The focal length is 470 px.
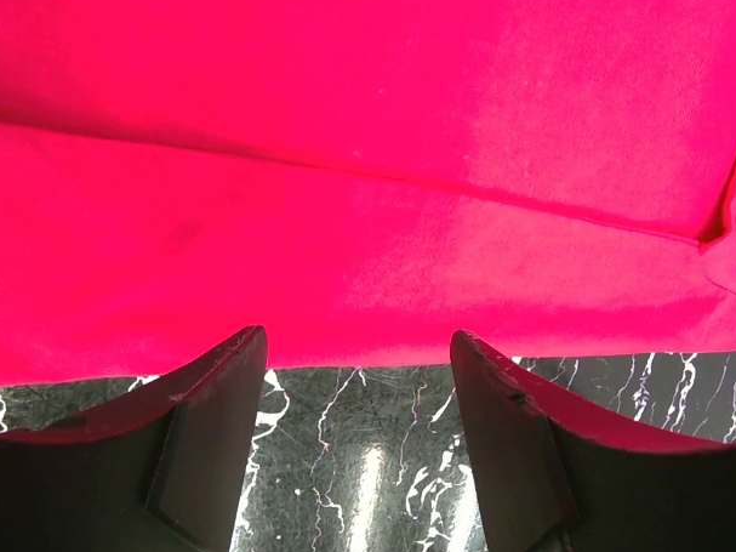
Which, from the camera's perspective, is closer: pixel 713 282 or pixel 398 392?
pixel 398 392

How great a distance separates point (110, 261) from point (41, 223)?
0.03m

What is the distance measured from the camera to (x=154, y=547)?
0.08m

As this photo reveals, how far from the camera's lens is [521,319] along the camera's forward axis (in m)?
0.27

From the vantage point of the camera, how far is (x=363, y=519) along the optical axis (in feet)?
0.91

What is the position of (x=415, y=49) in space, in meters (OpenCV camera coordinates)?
(0.020, -0.094, 0.195)

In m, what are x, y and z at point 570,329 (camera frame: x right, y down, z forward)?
(0.122, 0.032, 0.285)

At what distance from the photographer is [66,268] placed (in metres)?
0.17

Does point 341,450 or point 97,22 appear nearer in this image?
point 97,22

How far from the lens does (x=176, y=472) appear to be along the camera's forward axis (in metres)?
0.08

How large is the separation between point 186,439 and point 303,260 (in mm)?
124

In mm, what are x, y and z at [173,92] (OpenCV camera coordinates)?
(-68, -65, 165)

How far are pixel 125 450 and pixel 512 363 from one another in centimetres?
8.3

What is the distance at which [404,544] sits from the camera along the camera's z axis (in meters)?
0.30

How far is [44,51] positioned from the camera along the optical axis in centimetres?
14.7

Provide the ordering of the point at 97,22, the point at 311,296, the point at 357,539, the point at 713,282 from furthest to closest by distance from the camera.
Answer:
the point at 713,282
the point at 357,539
the point at 311,296
the point at 97,22

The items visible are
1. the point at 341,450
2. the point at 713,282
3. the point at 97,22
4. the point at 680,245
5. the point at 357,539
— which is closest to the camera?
the point at 97,22

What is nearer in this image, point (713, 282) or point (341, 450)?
point (341, 450)

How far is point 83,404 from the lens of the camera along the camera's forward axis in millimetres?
190

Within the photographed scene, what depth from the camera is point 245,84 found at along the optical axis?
0.570ft

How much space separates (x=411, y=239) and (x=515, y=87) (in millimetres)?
86

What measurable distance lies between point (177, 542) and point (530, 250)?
0.716 feet

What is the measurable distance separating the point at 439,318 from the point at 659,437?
0.570ft
